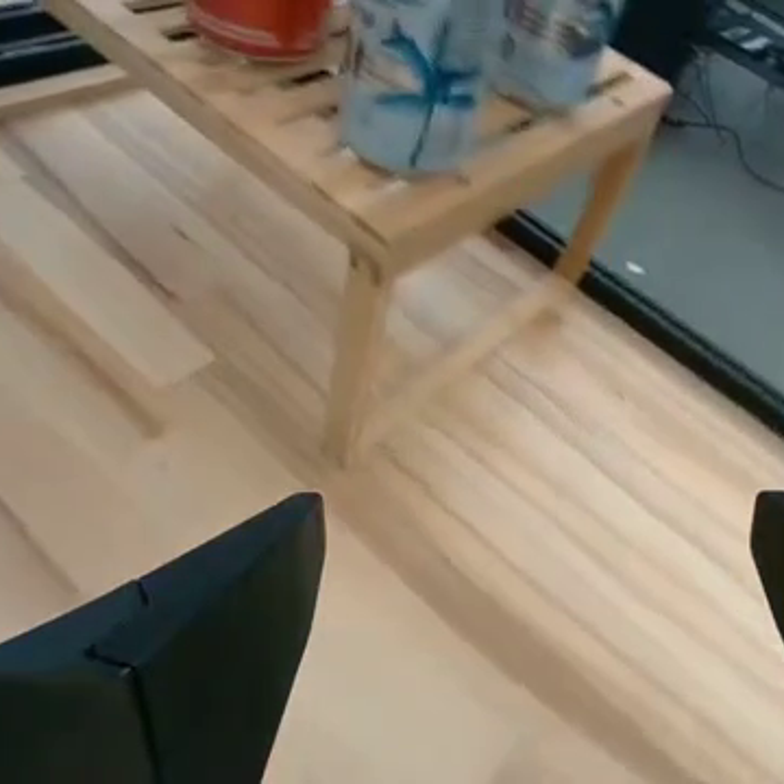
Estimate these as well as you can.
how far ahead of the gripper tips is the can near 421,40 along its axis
7.4 inches

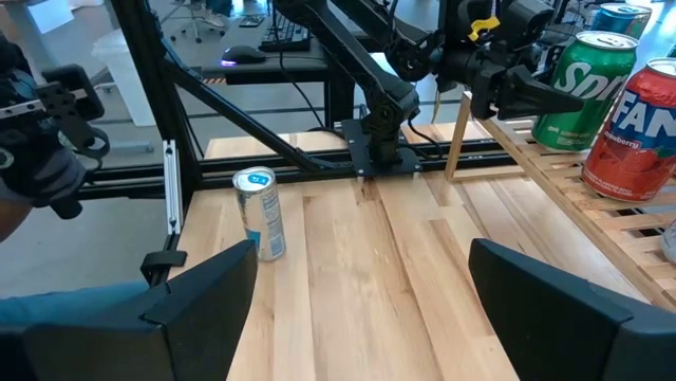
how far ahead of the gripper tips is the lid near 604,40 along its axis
10.9 inches

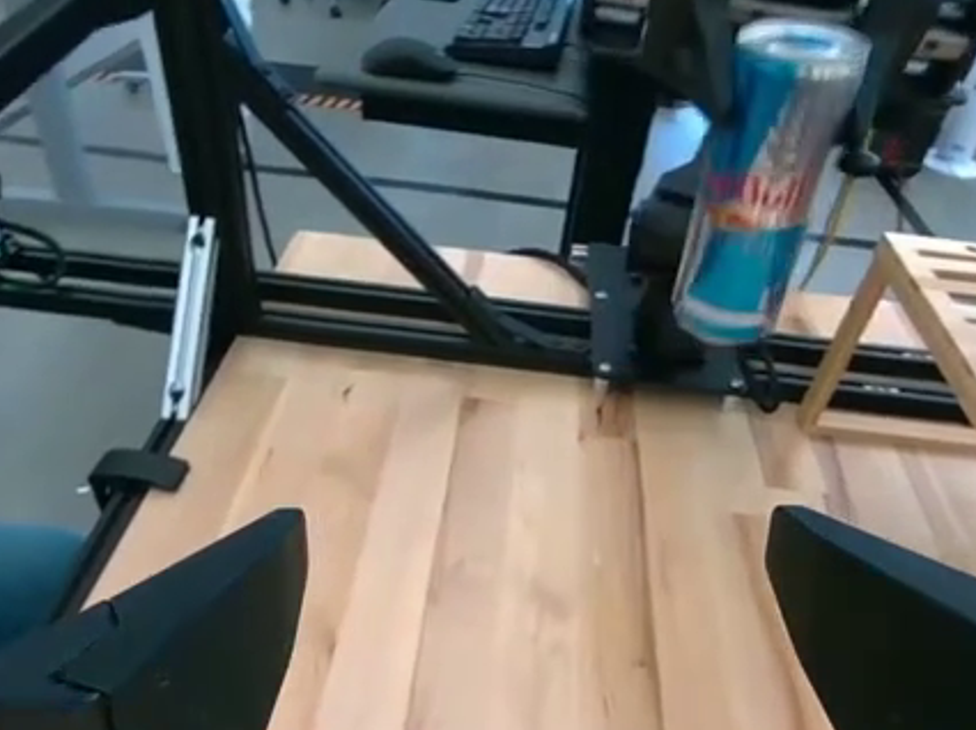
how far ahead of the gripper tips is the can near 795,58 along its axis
8.9 inches

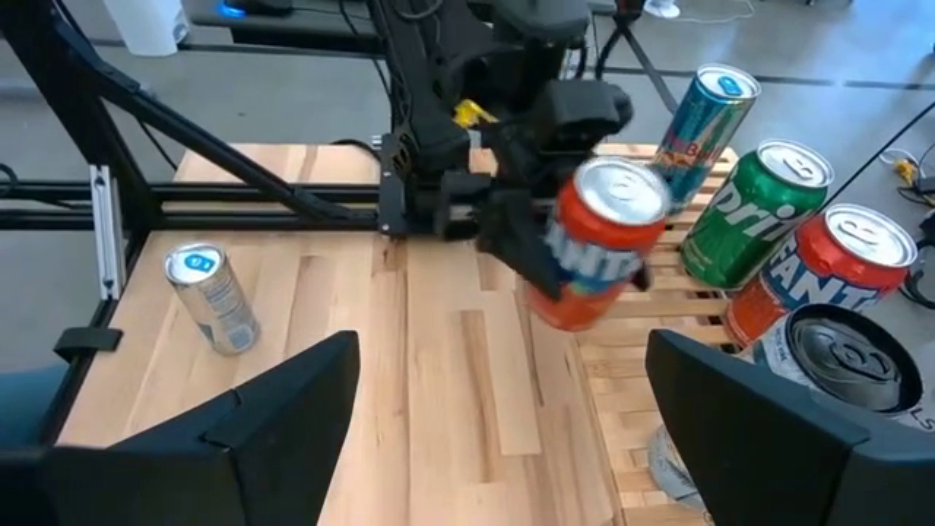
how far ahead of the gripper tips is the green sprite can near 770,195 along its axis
9.4 inches

